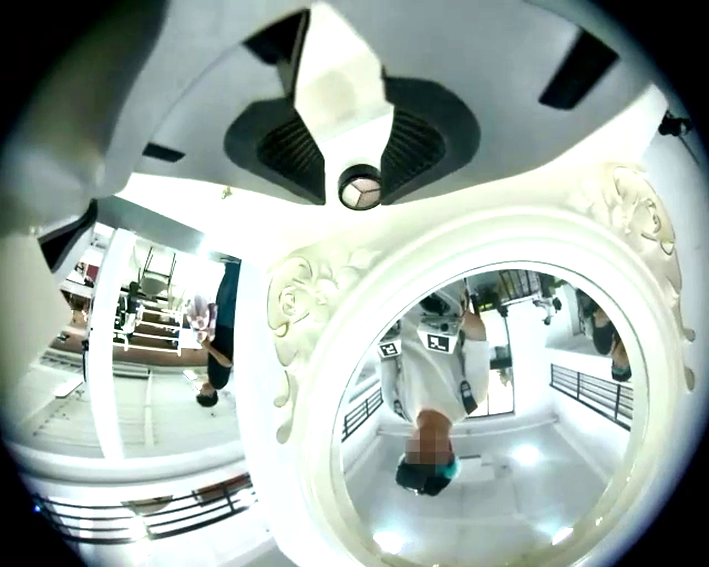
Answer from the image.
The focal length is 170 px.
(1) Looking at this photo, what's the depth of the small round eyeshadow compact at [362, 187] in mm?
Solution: 150
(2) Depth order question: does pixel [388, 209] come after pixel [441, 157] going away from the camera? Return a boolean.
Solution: true
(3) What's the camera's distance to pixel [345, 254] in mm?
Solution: 224
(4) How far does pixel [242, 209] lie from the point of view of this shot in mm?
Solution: 176
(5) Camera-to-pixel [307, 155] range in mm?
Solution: 78
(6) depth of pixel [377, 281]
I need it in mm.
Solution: 180
